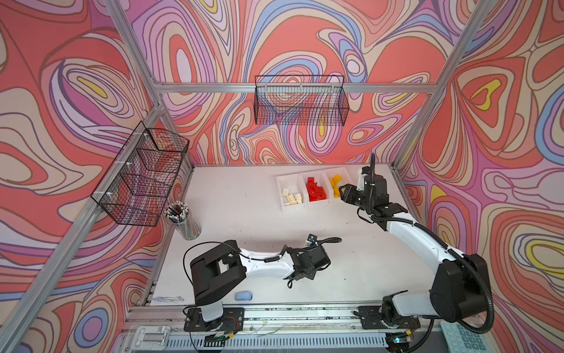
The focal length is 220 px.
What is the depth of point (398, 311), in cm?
63.3
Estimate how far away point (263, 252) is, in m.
0.54
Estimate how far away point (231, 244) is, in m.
0.48
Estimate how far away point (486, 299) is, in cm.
37.8
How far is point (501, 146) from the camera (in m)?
0.66
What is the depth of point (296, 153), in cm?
124.3
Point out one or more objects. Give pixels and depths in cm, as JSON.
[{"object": "white lego brick held", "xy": [292, 200], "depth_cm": 106.4}, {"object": "clear plastic bag", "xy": [177, 299], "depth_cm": 78.3}, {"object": "metal cup of pens", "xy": [177, 213], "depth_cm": 85.2}, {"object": "blue eraser block", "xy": [239, 296], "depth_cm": 78.3}]
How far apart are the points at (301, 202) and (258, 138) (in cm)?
41.4
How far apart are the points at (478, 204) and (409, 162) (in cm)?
47.8
